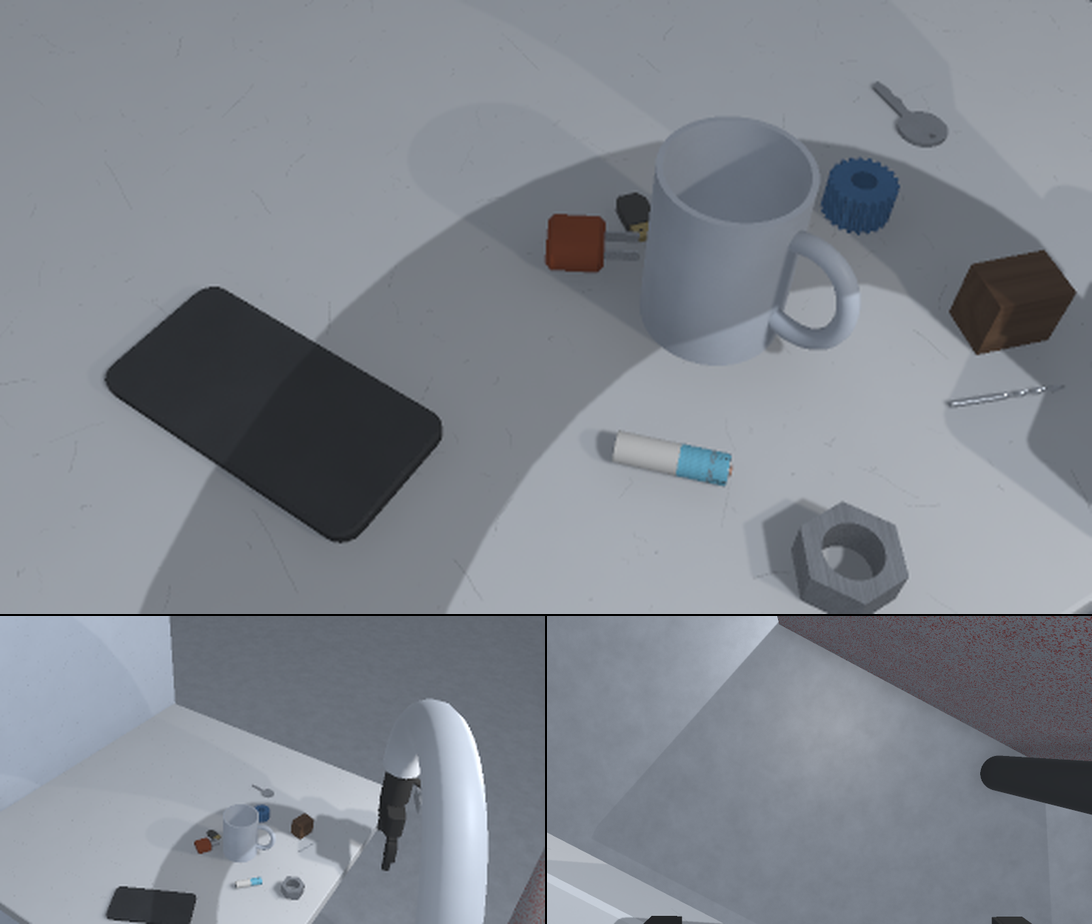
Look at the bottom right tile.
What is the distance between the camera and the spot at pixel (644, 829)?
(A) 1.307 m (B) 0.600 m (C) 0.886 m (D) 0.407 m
(C) 0.886 m

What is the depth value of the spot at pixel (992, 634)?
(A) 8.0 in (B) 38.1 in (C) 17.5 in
(C) 17.5 in

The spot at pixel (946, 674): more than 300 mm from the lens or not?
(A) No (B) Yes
(B) Yes

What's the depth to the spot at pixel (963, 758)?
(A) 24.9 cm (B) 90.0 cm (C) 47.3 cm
(B) 90.0 cm

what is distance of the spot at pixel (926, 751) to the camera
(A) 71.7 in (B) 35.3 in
(B) 35.3 in

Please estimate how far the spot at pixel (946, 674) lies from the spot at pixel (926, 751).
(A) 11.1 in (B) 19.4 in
(A) 11.1 in

